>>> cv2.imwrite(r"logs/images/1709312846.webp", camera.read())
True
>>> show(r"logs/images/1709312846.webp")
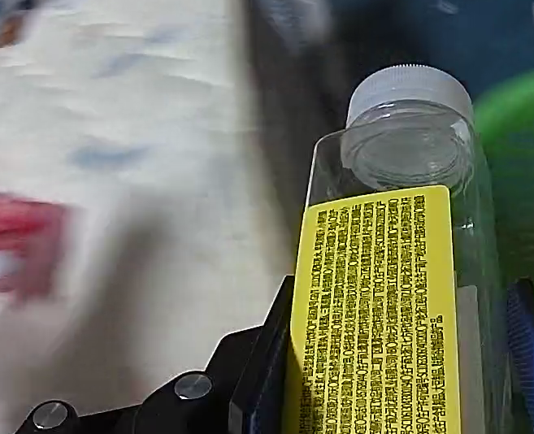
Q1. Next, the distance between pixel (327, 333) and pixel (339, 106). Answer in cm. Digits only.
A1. 64.1

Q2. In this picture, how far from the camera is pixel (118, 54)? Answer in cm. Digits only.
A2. 40.3

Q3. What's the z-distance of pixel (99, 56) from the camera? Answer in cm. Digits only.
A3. 42.0

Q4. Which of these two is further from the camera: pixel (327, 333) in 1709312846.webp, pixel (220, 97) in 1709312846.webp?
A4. pixel (220, 97) in 1709312846.webp

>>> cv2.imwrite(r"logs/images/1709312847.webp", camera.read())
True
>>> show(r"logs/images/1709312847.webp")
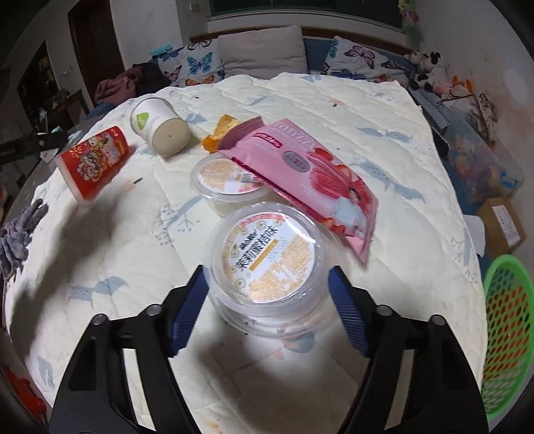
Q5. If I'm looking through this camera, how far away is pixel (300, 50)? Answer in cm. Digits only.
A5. 103.7

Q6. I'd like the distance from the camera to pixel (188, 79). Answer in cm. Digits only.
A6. 121.0

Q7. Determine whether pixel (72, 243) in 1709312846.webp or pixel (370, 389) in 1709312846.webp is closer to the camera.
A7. pixel (370, 389) in 1709312846.webp

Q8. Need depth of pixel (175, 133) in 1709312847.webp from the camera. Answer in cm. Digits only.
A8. 21.9

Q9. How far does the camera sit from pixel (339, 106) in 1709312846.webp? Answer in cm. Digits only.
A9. 70.1

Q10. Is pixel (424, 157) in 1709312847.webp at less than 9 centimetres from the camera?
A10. No

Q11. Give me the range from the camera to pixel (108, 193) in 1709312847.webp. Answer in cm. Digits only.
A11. 21.0

